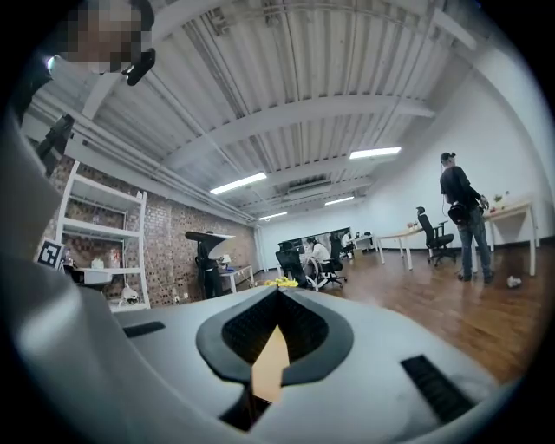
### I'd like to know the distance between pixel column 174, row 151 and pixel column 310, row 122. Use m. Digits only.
2.38

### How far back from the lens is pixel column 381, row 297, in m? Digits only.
1.50

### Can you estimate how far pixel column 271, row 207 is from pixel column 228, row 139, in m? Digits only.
3.13

